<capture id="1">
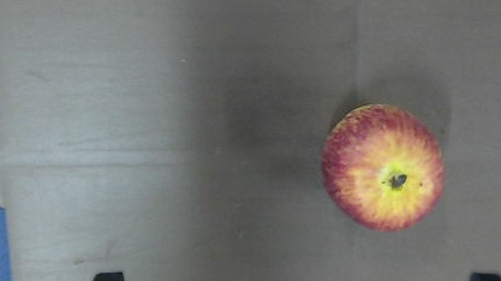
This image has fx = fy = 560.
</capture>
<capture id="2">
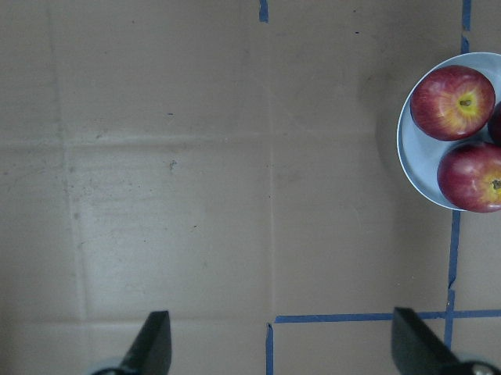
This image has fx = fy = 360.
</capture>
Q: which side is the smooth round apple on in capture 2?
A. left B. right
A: B
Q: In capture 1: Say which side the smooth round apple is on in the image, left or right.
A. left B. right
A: B
